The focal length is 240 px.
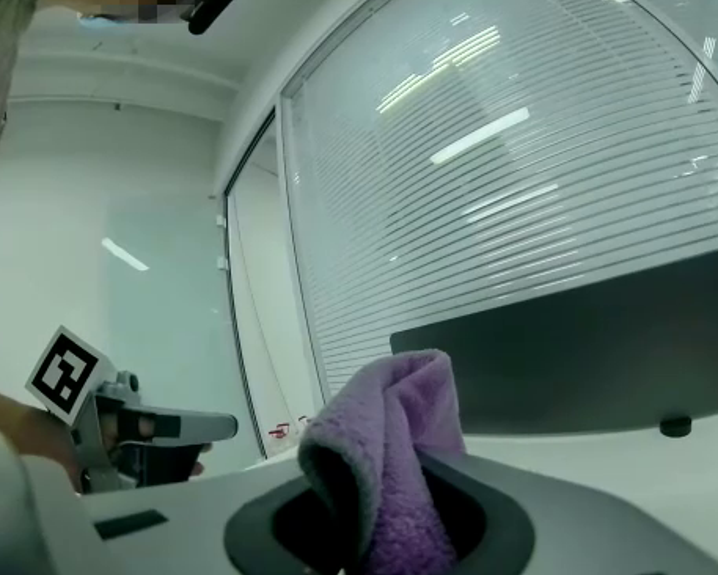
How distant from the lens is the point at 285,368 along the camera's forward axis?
186.2 cm

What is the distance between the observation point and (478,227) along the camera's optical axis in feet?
1.473

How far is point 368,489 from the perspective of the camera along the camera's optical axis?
52 mm

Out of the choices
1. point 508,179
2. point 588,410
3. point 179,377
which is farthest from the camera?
point 179,377

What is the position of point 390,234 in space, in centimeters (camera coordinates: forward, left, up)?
(61.3, -8.0, 13.7)

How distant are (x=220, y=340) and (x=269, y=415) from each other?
0.667 meters

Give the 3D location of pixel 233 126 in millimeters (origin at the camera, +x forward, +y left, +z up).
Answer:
(1672, 1002, 1307)

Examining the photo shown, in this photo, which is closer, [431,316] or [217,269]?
[431,316]

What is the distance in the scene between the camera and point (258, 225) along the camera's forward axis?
1.972m

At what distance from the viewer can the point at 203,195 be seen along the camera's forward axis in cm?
175.4

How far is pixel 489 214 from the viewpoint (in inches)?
17.04

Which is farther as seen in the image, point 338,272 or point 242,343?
point 242,343

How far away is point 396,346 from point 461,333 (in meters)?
0.159

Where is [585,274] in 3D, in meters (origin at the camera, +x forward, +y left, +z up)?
(0.304, -0.376, 0.038)

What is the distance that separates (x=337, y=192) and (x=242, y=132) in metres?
1.249

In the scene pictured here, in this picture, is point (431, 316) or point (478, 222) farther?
point (431, 316)

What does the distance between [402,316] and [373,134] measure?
0.548 meters

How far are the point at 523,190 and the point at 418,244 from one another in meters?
0.251

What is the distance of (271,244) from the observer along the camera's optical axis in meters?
2.013

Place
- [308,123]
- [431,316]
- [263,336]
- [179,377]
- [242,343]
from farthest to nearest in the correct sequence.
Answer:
[263,336]
[242,343]
[179,377]
[308,123]
[431,316]

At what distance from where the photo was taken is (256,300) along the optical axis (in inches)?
75.34

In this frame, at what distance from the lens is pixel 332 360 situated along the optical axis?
76.2 centimetres

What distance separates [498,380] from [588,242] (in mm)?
292
